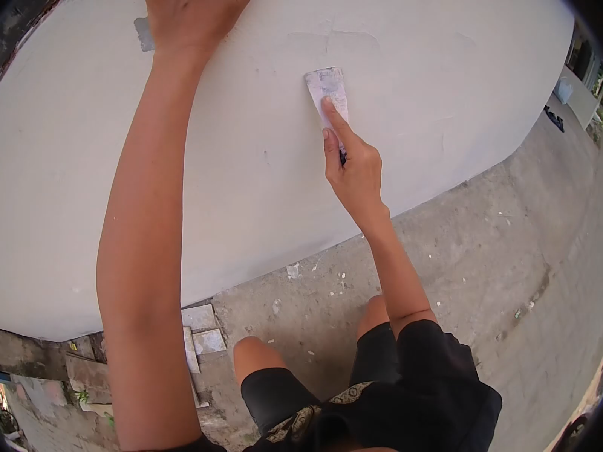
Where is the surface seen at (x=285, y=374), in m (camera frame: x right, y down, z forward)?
(-0.036, 0.391, 0.518)

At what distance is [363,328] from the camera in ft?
1.880

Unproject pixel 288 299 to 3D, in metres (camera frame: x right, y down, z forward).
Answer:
(-0.043, 0.253, 0.774)

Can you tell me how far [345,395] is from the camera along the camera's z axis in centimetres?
27.1

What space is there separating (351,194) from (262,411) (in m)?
0.569

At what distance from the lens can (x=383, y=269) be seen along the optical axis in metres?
0.318

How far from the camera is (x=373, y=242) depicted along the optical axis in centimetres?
30.9

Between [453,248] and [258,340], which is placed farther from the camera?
[453,248]

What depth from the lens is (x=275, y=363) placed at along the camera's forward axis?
1.817 feet

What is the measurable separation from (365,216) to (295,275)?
0.553m

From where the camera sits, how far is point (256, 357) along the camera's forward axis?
56.5 cm

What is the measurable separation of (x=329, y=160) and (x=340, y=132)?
0.039 metres

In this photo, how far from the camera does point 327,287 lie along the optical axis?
780 millimetres

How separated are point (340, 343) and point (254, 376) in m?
0.318

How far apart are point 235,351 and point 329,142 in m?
0.611

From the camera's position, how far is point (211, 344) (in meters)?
0.737

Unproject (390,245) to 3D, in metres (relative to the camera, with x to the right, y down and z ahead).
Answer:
(0.125, 0.026, 0.306)

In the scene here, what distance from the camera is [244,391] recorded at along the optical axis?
0.504 meters

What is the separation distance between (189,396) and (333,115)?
0.327 meters
